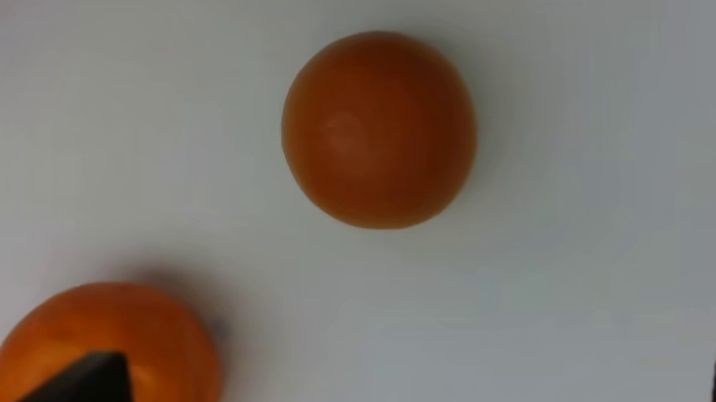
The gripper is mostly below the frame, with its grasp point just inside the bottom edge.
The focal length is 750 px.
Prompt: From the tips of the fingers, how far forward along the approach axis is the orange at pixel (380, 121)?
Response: The orange at pixel (380, 121): 12.2cm.

